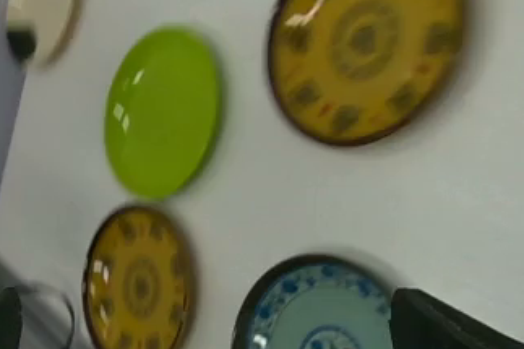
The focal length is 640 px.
* **gripper tip distance to the amber plate at pixel (140, 270) (inches):** 16.5
